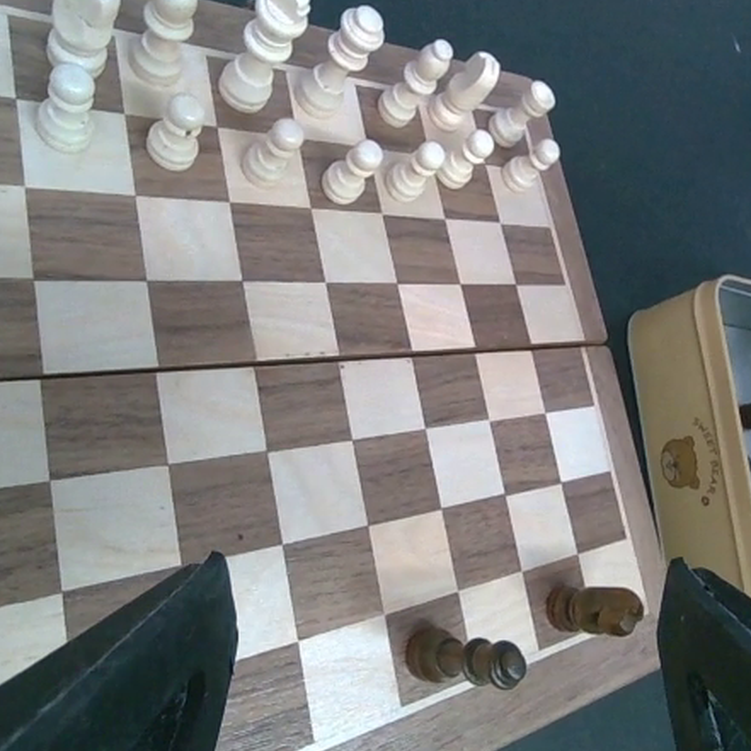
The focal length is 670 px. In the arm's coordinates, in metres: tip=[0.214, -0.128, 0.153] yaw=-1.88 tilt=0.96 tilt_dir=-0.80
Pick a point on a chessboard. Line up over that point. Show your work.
Chessboard: at (46, 263)
Where the gripper would land: (210, 607)
Offset right in the picture ≈ -0.060 m
Offset up in the picture ≈ 0.094 m
Picture right, in the arm's axes = (cos(yaw), sin(yaw)) = (cos(-1.88), sin(-1.88)) = (-0.304, -0.953)
Picture up, in the arm's axes = (-sin(yaw), cos(yaw)) = (0.953, -0.304)
Move = offset right × picture right + offset up × picture up = -0.060 × (-0.304, -0.953) + 0.094 × (0.953, -0.304) = (0.108, 0.029) m
Target = tip + move = (0.214, -0.128) + (0.108, 0.029) = (0.322, -0.099) m
Distance to move = √(0.108² + 0.029²) = 0.112 m
Lined up before moving (within 0.02 m)? 0.112 ≥ 0.02, so no
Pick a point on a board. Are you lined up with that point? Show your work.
Board: at (368, 520)
Where the gripper would land: (210, 607)
Offset right in the picture ≈ 0.049 m
Offset up in the picture ≈ 0.029 m
Picture right, in the arm's axes = (cos(yaw), sin(yaw)) = (cos(-1.88), sin(-1.88)) = (-0.304, -0.953)
Picture up, in the arm's axes = (-sin(yaw), cos(yaw)) = (0.953, -0.304)
Move = offset right × picture right + offset up × picture up = 0.049 × (-0.304, -0.953) + 0.029 × (0.953, -0.304) = (0.013, -0.056) m
Target = tip + move = (0.214, -0.128) + (0.013, -0.056) = (0.227, -0.184) m
Distance to move = √(0.013² + (-0.056)²) = 0.057 m
Lined up (within 0.02 m)? 0.057 ≥ 0.02, so no
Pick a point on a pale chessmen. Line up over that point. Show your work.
Pale chessmen: at (281, 7)
Where the gripper would land: (210, 607)
Offset right in the picture ≈ -0.015 m, after correcting for the viewing angle (in raw pixels, the point is right of the landing spot)
Offset up in the picture ≈ 0.176 m
Picture right, in the arm's axes = (cos(yaw), sin(yaw)) = (cos(-1.88), sin(-1.88)) = (-0.304, -0.953)
Picture up, in the arm's axes = (-sin(yaw), cos(yaw)) = (0.953, -0.304)
Move = offset right × picture right + offset up × picture up = -0.015 × (-0.304, -0.953) + 0.176 × (0.953, -0.304) = (0.172, -0.039) m
Target = tip + move = (0.214, -0.128) + (0.172, -0.039) = (0.386, -0.167) m
Distance to move = √(0.172² + (-0.039)²) = 0.176 m
Lined up before moving (within 0.02 m)? 0.176 ≥ 0.02, so no
